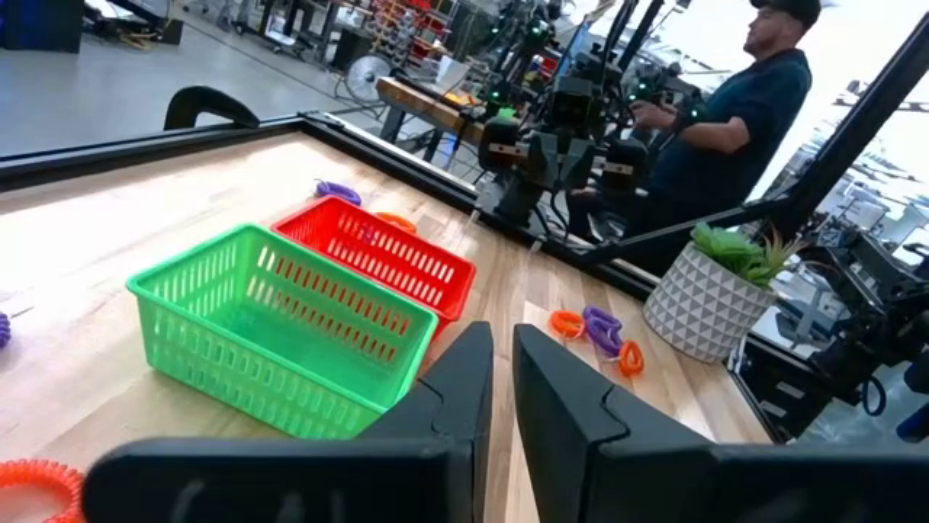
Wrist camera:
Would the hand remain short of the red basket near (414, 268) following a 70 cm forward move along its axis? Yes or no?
No.
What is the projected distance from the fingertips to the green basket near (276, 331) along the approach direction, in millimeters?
~192 mm.
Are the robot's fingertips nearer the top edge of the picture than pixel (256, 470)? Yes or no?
Yes.
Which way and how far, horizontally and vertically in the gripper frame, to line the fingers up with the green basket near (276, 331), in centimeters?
14.3 cm left / 9.8 cm down.
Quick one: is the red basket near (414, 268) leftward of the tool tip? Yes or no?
Yes.
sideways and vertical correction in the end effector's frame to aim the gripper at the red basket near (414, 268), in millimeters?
62 mm left / 96 mm down.
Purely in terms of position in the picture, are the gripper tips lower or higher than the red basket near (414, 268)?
Lower.
